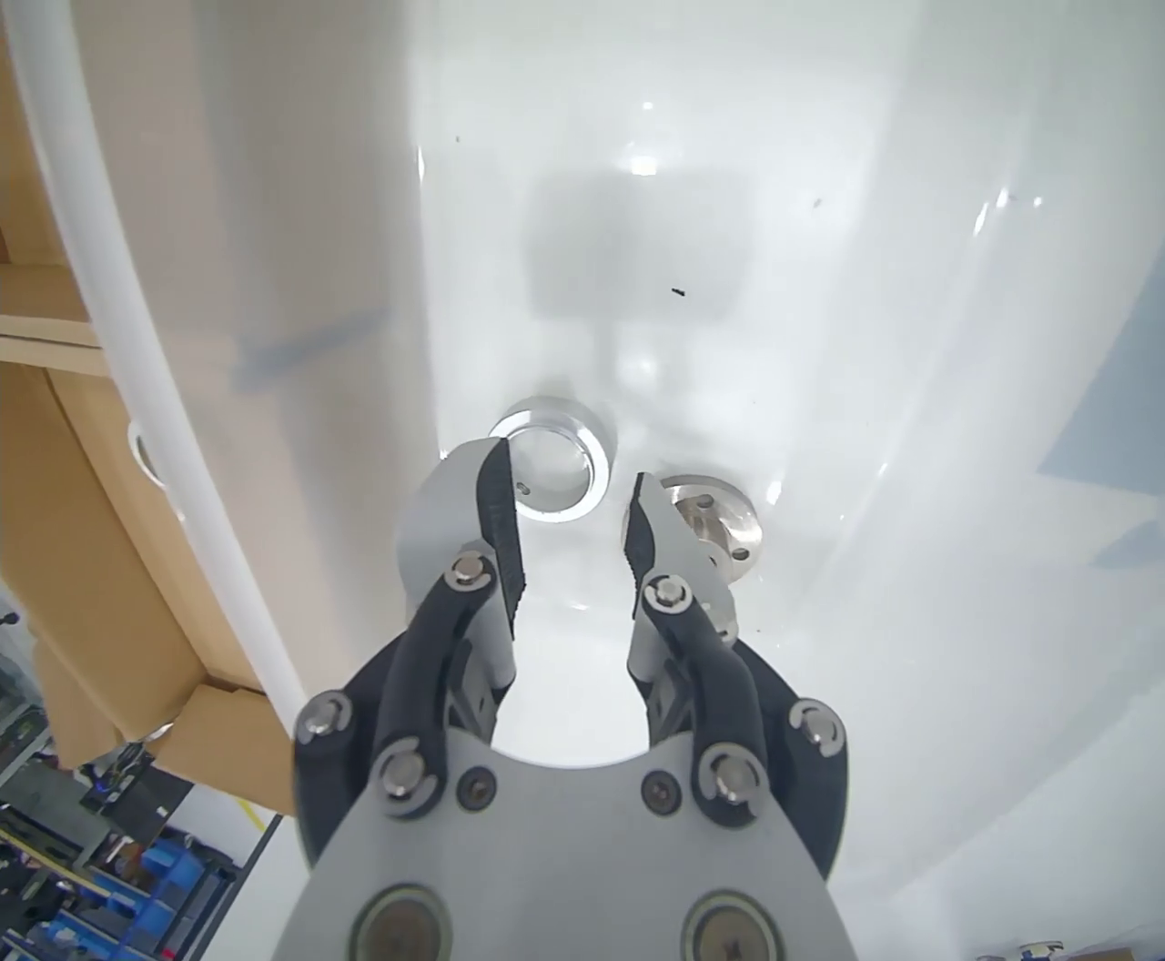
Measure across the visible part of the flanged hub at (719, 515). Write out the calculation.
Actual size ≈ 4.4 cm
Edges: (692, 475), (753, 563)
Size in the image = sqrt((753 - 692)^2 + (563 - 475)^2) = 107 px
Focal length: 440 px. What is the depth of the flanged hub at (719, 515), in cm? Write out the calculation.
Distance from the camera = focal length * actual size / size in the image = 440 * 4.4 / 107 = 18.1 cm
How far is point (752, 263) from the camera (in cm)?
13.0
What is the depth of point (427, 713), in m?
0.067
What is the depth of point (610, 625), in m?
0.221
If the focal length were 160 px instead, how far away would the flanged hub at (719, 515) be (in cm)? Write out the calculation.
Distance from the camera = focal length * actual size / size in the image = 160 * 4.4 / 107 = 6.6 cm
